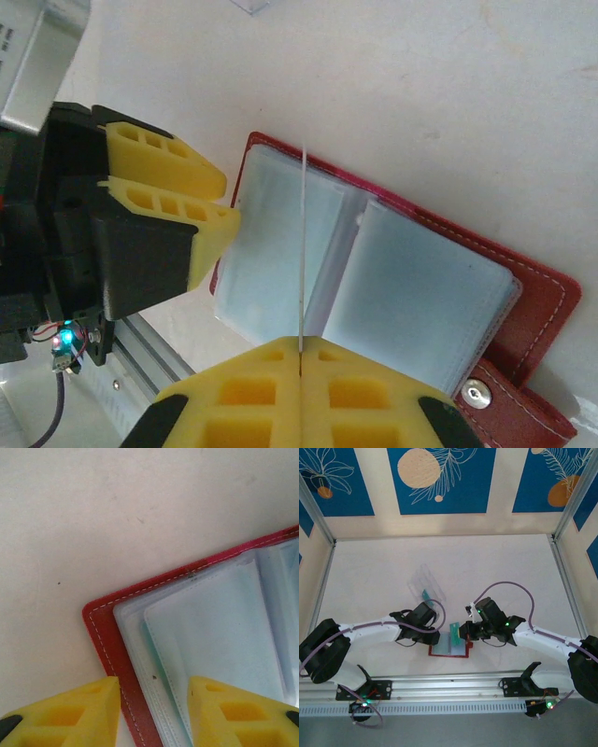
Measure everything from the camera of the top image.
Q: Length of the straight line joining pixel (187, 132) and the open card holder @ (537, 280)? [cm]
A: about 21.5 centimeters
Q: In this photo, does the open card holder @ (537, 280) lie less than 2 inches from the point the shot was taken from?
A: nope
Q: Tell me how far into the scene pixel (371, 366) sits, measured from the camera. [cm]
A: about 7.5 centimeters
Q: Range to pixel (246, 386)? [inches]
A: about 2.8 inches
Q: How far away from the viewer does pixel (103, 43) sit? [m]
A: about 0.323 meters
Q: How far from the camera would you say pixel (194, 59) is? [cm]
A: about 23.7 centimeters
